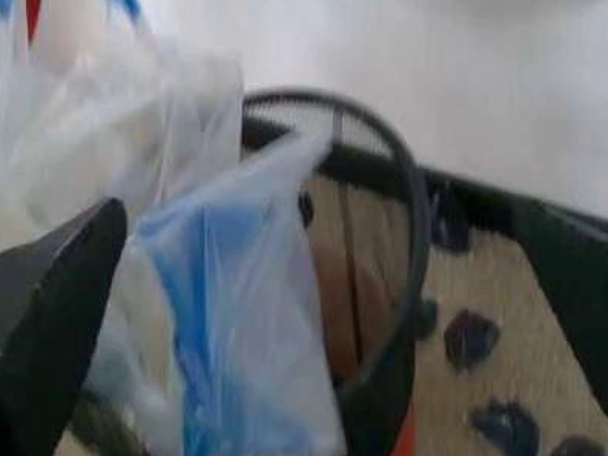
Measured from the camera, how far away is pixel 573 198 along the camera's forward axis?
518 millimetres

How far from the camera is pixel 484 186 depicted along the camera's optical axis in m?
0.570

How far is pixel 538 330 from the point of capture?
52.5 centimetres

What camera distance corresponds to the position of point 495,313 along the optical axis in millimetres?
543

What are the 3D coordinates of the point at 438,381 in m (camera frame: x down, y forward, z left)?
(0.115, 0.512, -0.133)

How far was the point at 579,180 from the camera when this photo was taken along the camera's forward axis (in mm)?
505

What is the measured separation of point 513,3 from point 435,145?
0.157 metres

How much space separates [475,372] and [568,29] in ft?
0.830

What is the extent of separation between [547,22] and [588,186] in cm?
13.5

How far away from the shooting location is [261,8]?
2.041 feet

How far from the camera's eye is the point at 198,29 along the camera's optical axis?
28.10 inches

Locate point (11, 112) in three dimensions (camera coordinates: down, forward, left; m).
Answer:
(-0.041, 0.225, 0.140)

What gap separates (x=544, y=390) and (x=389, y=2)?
1.066ft

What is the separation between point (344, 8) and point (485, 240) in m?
0.257

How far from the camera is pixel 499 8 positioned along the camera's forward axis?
0.459 m

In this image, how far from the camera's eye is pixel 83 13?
25.6cm

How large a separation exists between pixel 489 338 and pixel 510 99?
7.18 inches

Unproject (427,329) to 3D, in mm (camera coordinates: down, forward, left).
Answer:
(81, 546, -131)
